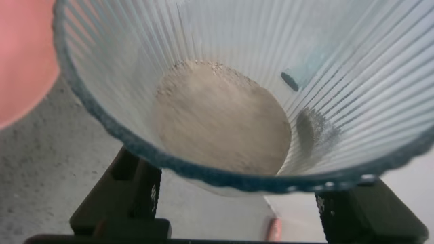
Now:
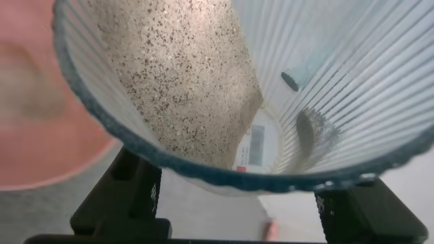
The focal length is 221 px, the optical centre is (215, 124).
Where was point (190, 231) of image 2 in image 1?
[177, 226]
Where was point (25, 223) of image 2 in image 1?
out of view
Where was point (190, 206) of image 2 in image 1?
[175, 198]
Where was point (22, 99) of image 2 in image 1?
out of view
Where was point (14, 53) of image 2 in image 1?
out of view
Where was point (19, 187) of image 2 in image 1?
out of view
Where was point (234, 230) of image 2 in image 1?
[232, 226]
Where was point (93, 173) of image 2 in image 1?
[35, 156]
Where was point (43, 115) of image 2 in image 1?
out of view
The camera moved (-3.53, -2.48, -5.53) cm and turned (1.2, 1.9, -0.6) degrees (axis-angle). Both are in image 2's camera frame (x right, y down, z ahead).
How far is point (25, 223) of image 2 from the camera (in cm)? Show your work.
In image 1: out of view, so can't triangulate
Estimated depth: about 19.8 cm
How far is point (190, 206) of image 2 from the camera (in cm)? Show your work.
In image 1: (175, 198)
Lens distortion: small
Corrected for the turn = (175, 198) rotated by (-1.2, -1.9, 0.6) degrees = (166, 203)
Disparity in x = 166 - 190 = -24 px
Pixels from centre = 166 - 215 = -49 px
Depth = (focal length * move right - pixels from centre * move ahead) / disparity = (221 * (-3.53) - (-49) * (-5.53)) / (-24) = (-780.13 - 270.97) / (-24) = -1051.1 / (-24) = 43.8 cm
